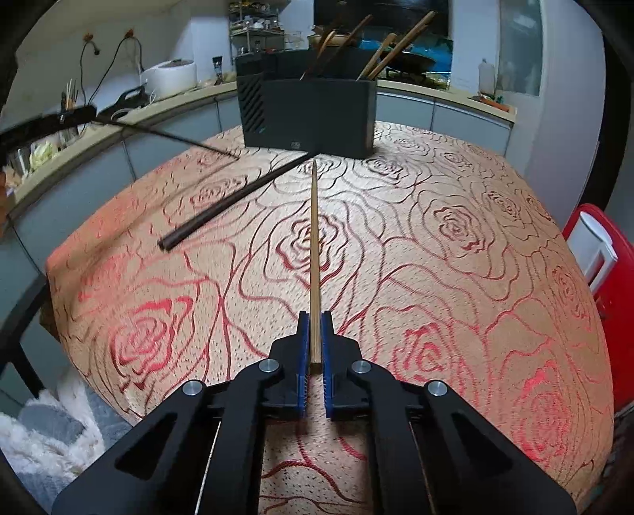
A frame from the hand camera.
Compute the norm of the vector from point <275, 96> to point <203, 404>. Measure in inches. Leave out the unit. Answer: 14.5
I want to know how far point <275, 96> is from the camera. Measure in inches. Leave out the unit. Answer: 11.6
At what distance from the camera does point <459, 187> appear? Measure in inches. Leave out the unit. Answer: 10.6
Could you estimate how far point <203, 404> is from the camera? Measure in inches. Leave out the unit. Answer: 2.1
Which is at a greater distance from the camera, point <285, 313> or point <258, 202>? Answer: point <258, 202>
Which sits further from the lens, point <370, 349> or point <154, 116>? Answer: point <154, 116>
I'm wondering how far point <154, 116> is from point <459, 187>. Measure in inches. Leave out the unit. Answer: 33.7
